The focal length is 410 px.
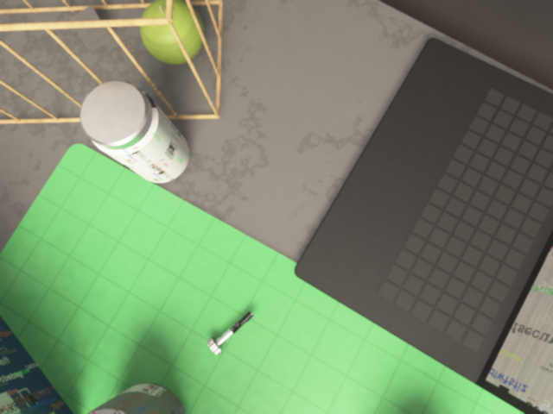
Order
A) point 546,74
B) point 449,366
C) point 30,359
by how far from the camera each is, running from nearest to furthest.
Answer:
point 449,366 → point 30,359 → point 546,74

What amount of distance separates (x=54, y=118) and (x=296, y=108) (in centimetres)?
28.9

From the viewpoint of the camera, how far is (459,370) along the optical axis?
40.6 cm

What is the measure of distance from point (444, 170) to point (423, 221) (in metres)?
0.06

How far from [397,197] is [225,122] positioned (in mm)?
216

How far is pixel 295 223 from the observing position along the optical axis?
458mm

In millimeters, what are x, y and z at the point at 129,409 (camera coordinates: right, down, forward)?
(-125, 172, 347)

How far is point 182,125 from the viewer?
1.601 ft

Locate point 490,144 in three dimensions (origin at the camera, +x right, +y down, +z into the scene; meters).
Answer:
(0.233, -0.068, 0.445)

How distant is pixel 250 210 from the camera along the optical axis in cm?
46.4

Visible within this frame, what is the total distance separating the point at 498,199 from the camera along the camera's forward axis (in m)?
0.43

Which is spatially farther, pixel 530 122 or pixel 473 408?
pixel 530 122

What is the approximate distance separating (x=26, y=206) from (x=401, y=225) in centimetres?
43.2

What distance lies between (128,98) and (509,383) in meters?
0.43

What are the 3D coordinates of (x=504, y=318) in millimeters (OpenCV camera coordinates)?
(230, 113, 412)

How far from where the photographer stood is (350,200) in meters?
0.44

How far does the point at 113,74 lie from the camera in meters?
0.51

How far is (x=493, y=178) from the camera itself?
1.439ft

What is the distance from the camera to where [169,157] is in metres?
0.42

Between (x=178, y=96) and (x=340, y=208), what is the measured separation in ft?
0.78

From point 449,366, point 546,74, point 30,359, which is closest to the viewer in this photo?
point 449,366
